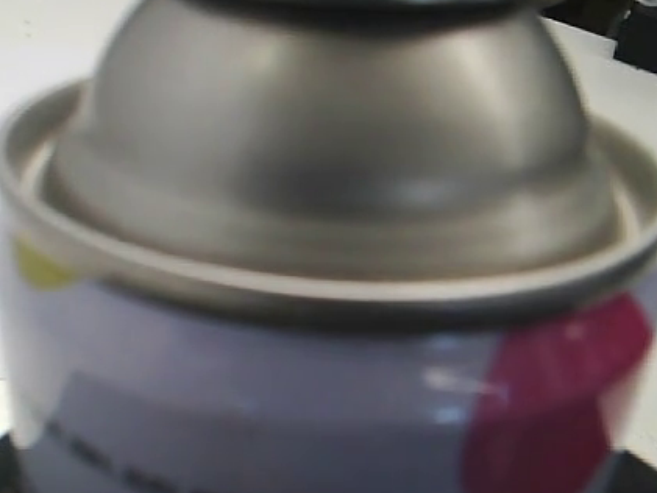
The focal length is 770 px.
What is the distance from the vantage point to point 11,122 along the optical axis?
0.286m

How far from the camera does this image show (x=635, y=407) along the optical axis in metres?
0.254

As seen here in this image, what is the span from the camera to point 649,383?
0.887 feet

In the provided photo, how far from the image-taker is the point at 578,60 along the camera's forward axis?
51.6cm
